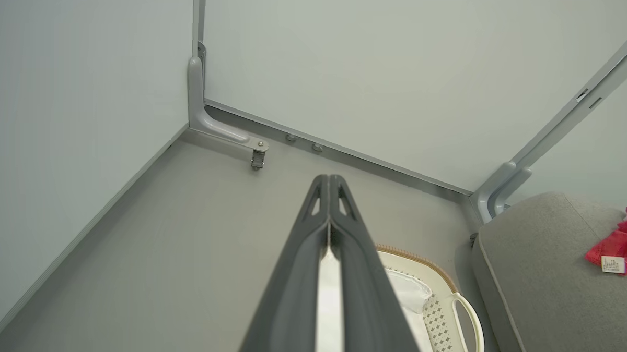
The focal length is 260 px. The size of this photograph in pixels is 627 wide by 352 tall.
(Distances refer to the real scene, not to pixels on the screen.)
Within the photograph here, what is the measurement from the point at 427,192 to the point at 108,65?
0.938 meters

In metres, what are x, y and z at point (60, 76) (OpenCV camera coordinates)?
(-0.291, -0.115, 0.289)

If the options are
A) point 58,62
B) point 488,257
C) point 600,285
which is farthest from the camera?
point 488,257

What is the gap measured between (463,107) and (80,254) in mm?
939

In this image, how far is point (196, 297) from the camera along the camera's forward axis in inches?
18.27

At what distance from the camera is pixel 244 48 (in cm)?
67.1

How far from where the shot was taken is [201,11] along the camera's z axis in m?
0.627

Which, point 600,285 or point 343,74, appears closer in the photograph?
point 600,285

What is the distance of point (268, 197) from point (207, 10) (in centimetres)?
48.6

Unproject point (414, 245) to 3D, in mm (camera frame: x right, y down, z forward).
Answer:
(295, 202, 713)

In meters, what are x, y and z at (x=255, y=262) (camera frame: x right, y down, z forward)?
(-0.125, 0.188, 0.548)

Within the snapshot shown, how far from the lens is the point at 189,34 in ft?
1.774

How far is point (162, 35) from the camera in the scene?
45.3 cm

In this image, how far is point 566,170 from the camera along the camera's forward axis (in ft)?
2.494

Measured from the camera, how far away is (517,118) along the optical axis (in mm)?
682

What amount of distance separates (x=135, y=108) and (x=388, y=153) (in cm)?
66.3

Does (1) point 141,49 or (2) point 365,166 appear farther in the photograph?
(2) point 365,166

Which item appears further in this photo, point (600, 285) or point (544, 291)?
point (544, 291)

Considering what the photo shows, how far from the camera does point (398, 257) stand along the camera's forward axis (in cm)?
48.9

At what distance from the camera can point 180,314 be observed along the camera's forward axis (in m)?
0.437

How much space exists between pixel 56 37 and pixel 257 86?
48.8cm

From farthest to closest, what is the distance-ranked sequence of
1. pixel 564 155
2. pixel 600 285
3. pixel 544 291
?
pixel 564 155
pixel 544 291
pixel 600 285

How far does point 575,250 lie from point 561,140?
1.462 ft
